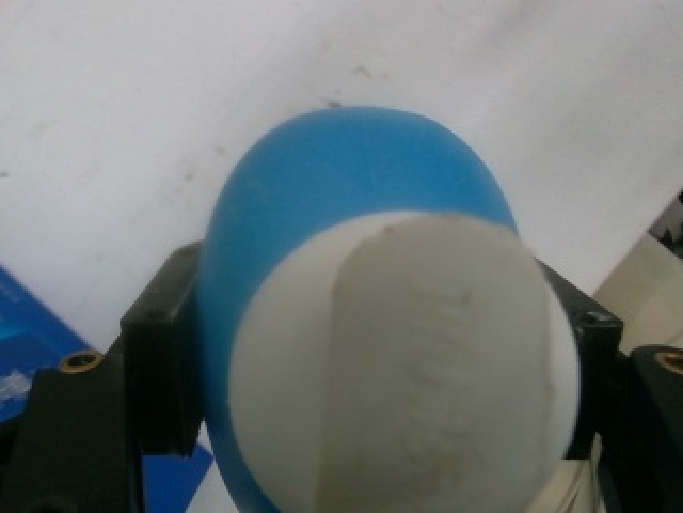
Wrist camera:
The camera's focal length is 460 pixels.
The vector from point (496, 129) to the bottle at (363, 311) has a length of 33 cm.
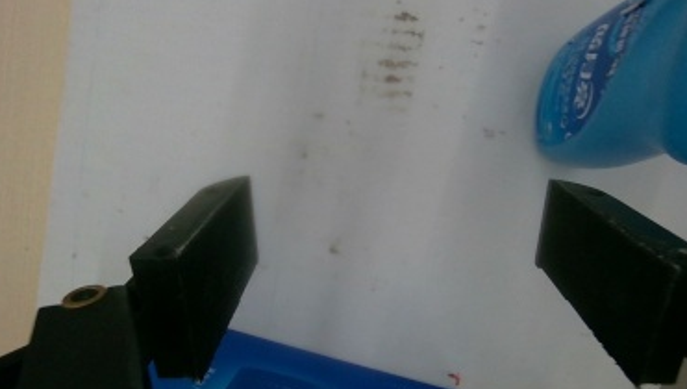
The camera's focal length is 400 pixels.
The vector from the bottle at (649, 69) to point (367, 71) has a length of 18 cm.
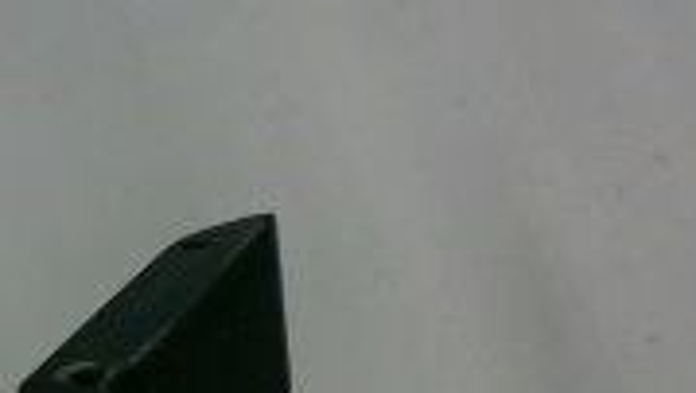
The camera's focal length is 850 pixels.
The vector from point (243, 352) to point (421, 278) has a length of 14 cm.
